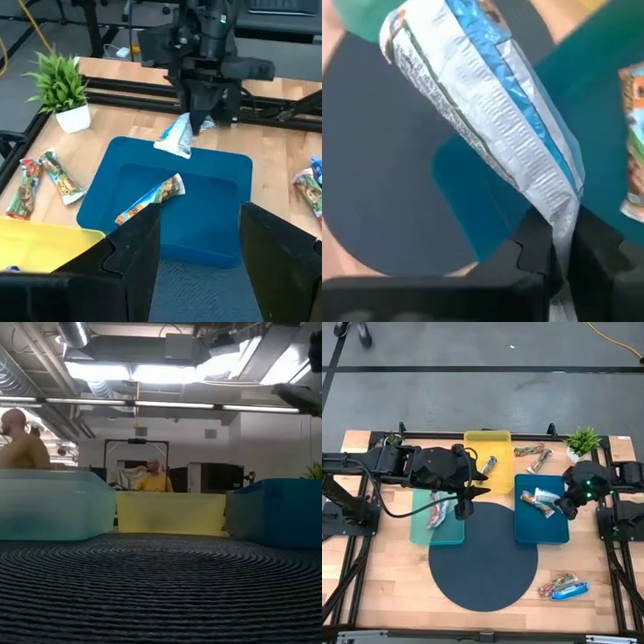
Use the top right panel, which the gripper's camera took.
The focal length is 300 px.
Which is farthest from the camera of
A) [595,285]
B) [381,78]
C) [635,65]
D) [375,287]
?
[381,78]

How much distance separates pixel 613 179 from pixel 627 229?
0.04m

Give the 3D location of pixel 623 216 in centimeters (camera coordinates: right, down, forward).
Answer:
(11.9, 4.7, 24.0)

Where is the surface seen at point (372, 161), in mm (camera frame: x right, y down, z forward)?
(-138, 0, 407)

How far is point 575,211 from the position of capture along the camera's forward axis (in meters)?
0.08

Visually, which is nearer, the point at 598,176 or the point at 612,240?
the point at 612,240

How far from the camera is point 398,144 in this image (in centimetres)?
38.8

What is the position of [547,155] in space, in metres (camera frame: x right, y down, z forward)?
(0.018, -0.002, 0.081)

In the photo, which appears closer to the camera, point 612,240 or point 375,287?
point 375,287

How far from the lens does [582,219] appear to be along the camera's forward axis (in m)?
0.08

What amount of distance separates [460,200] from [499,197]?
52mm

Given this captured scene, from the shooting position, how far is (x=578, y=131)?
0.27 metres

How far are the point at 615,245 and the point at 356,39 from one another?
0.49m

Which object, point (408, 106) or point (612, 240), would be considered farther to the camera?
point (408, 106)

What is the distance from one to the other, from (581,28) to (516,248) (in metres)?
0.21

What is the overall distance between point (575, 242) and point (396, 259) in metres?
0.33

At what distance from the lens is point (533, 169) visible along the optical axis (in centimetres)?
8.2

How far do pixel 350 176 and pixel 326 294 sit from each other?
419 millimetres

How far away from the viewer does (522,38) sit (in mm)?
317

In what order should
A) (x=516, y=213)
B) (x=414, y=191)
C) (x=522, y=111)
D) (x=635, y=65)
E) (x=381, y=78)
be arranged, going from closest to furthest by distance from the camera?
(x=522, y=111)
(x=635, y=65)
(x=516, y=213)
(x=414, y=191)
(x=381, y=78)

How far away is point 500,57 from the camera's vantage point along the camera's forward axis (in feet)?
0.27

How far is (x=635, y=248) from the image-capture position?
6.2 centimetres

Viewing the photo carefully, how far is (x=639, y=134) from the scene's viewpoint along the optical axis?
0.22 meters
